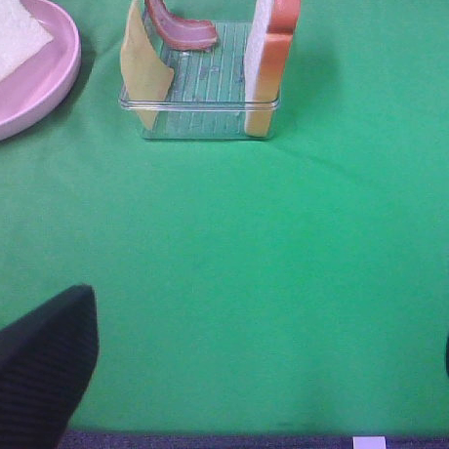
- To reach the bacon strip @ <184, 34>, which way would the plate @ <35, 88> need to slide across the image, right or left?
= right
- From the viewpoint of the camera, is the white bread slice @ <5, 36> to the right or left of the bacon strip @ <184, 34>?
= left
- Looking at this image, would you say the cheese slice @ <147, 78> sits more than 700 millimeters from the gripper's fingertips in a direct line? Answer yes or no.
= no
